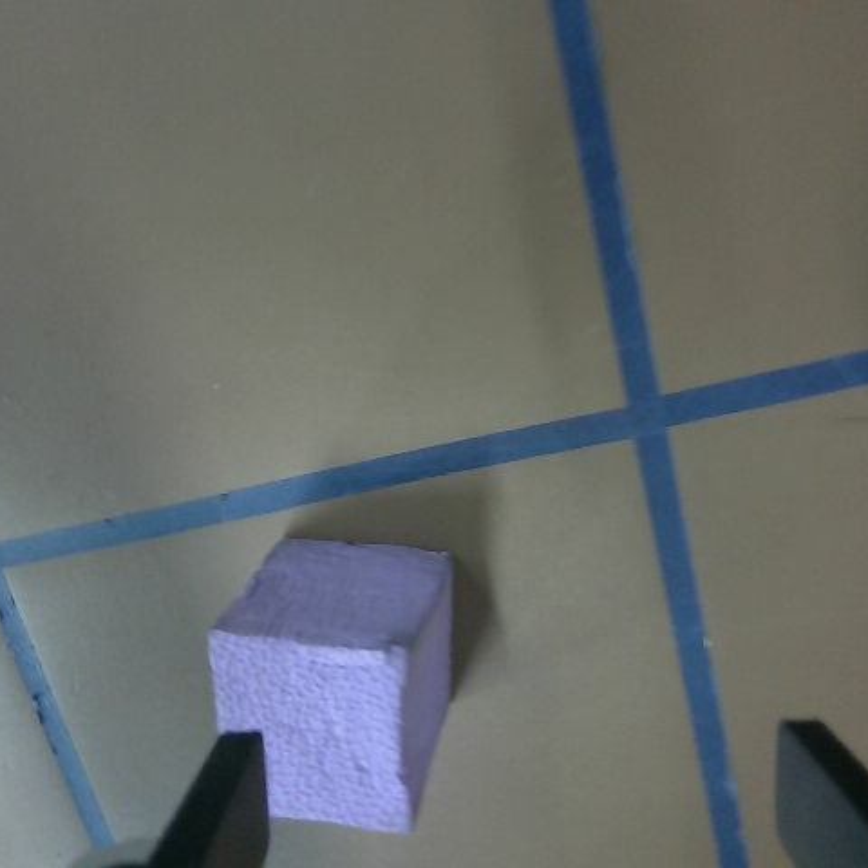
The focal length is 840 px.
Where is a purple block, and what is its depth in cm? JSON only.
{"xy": [337, 680], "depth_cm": 21.6}
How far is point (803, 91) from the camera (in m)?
0.22
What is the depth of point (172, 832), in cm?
11.3
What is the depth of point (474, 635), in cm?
27.6
